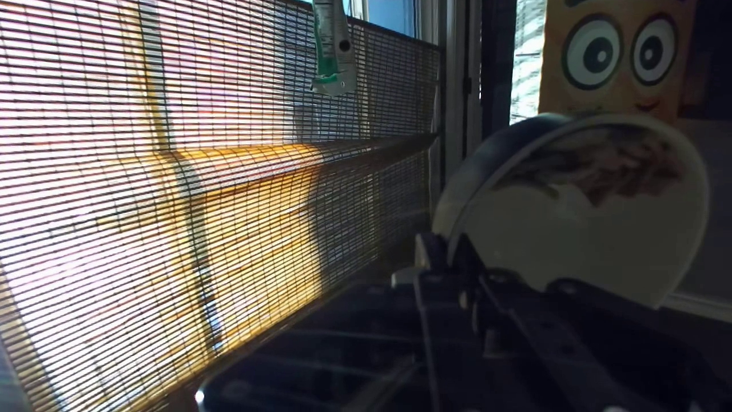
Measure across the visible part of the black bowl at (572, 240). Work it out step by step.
Physical span ~ 11.5 cm
Edge pixels: (449, 180), (707, 220)
Span in pixels = sqrt((707 - 449)**2 + (220 - 180)**2) = 261 px
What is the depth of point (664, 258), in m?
0.197
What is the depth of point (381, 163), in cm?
190.4
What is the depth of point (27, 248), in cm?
99.2
